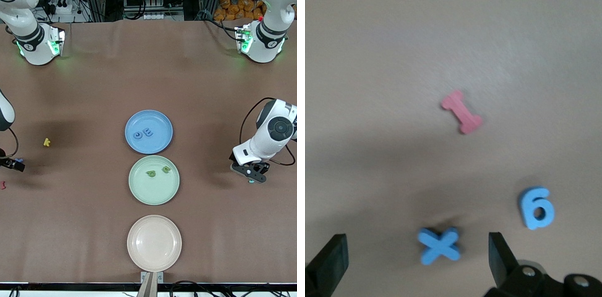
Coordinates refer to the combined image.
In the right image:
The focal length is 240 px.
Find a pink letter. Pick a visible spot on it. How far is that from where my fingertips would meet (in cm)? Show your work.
Where the fingertips would meet: pixel (418, 236), depth ≈ 16.4 cm
Pink letter: pixel (462, 112), depth ≈ 18.0 cm
Forward = object depth - fingertip depth = 18.0 - 16.4 = 1.6 cm
Right of the fingertips ≈ 3.2 cm
Down from the fingertips ≈ -8.8 cm
Total distance = √(forward² + right² + down²) = √(1.6² + 3.2² + (-8.8)²) = 9.5 cm
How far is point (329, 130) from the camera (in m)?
0.187
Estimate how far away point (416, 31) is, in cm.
17.7
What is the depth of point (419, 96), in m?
0.184
